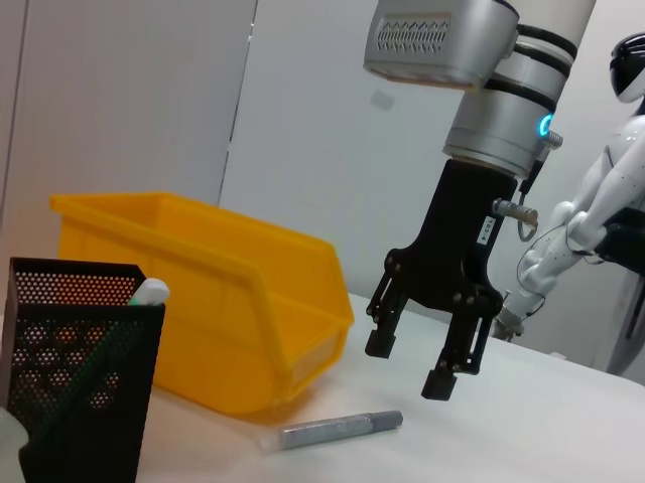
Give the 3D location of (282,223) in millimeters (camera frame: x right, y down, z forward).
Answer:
(-48, -29, 883)

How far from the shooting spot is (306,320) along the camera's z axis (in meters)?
0.531

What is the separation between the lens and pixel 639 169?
177.0cm

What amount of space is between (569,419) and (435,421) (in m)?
0.157

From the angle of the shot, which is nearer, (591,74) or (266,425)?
(266,425)

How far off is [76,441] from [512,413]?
396mm

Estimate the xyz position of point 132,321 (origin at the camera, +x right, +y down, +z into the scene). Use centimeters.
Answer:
(-9.6, 4.1, 32.2)

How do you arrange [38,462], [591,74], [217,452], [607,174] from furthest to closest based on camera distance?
1. [591,74]
2. [607,174]
3. [217,452]
4. [38,462]

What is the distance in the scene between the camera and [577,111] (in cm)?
237.5

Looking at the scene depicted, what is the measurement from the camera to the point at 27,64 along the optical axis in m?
0.480

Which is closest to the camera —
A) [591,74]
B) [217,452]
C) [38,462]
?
[38,462]

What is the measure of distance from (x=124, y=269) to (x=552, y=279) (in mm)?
1742

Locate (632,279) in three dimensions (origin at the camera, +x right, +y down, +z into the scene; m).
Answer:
(1.005, 0.112, 1.969)

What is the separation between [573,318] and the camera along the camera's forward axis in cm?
254.9

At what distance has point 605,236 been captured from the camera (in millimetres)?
1846

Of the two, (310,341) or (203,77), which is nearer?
(310,341)

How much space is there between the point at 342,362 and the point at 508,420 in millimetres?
158

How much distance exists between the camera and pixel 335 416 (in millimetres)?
486

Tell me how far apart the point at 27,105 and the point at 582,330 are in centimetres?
248.9

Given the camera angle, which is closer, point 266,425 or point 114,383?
point 114,383

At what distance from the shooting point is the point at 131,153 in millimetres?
648

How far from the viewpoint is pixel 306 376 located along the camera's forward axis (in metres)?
0.462

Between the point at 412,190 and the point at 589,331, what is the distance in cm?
202.0
